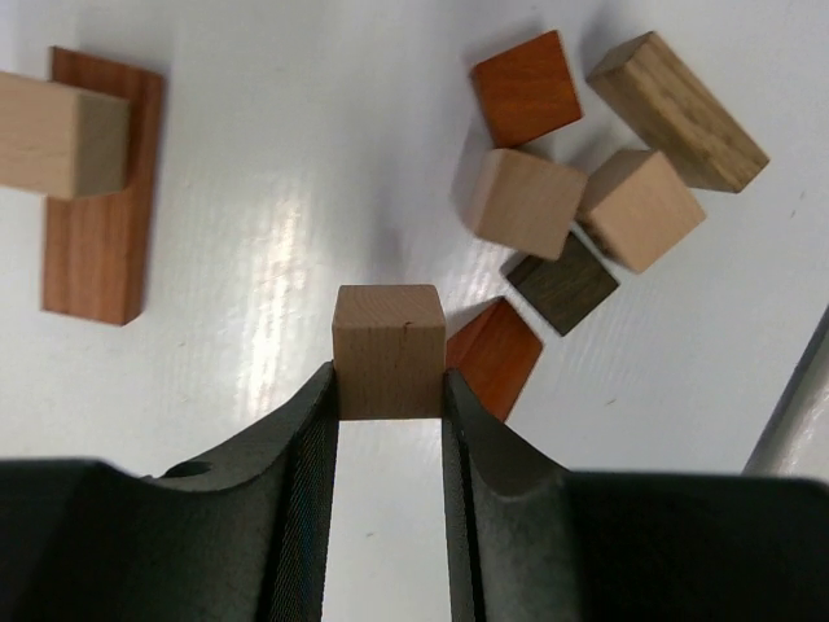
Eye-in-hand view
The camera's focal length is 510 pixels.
**Question:** If the light tan cube at (386,347) and the wood block tower traded places in a tray, with the wood block tower moving to where the light tan cube at (386,347) is, which way in the image would the wood block tower move, right or left?
**Answer:** right

**Question:** If the reddish block at (495,357) drifted to the right in the image and the wood block tower didn't move, would the two get closer horizontally?
**Answer:** no

**Question:** Suppose the image is a map with north at the bottom. Is the reddish block at (495,357) north of the wood block tower?
**Answer:** yes

**Question:** If an ultrasonic sensor beside the lens pinged both, which echo would return last: the reddish block at (495,357) or the light tan cube at (386,347)?
**Answer:** the reddish block

